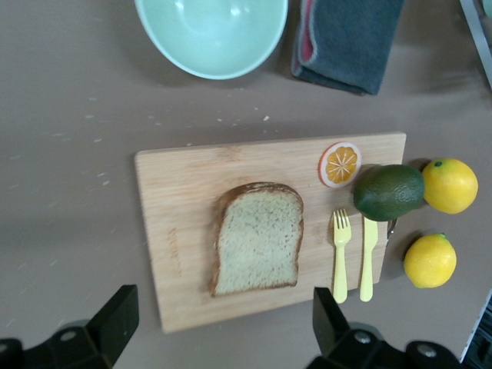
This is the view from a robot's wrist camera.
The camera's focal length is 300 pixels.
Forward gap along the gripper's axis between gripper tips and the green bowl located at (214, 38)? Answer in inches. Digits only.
5.3
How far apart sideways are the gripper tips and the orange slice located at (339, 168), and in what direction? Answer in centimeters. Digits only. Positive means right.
+12.4
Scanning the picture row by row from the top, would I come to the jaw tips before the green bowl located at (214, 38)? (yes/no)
no
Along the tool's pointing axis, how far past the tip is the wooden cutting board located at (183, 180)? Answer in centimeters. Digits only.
16.0
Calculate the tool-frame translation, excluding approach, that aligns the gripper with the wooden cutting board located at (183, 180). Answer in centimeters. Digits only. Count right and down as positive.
[-5.6, -4.8]
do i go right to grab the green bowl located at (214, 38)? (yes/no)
no
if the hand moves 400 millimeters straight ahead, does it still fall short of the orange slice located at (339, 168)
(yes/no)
no
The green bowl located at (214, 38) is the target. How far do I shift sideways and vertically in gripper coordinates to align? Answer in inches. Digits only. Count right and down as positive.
[-0.8, -7.2]
